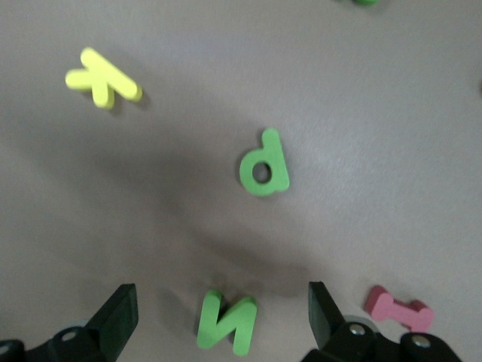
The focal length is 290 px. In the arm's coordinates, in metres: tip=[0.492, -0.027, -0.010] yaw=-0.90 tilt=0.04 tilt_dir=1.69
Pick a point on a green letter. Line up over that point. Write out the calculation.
Green letter: pixel (238, 320)
Spot straight below the gripper: (223, 288)
Offset right in the image ~ 0.009 m
Offset up in the image ~ -0.013 m
Image right, in the arm's axes = (cos(yaw), sin(yaw)) = (cos(-0.90), sin(-0.90)) = (0.622, -0.783)
Image up, in the arm's axes = (-sin(yaw), cos(yaw)) = (0.783, 0.622)
Move = offset right * image right + offset up * image up = 0.009 * (0.622, -0.783) + (-0.013) * (0.783, 0.622) = (-0.005, -0.015) m
Target = tip + move = (0.492, -0.027) + (-0.005, -0.015) = (0.487, -0.042) m
Length of the move = sqrt((-0.005)**2 + (-0.015)**2) = 0.016 m
Lined up before the move (within 0.02 m)? 0.016 < 0.02, so yes
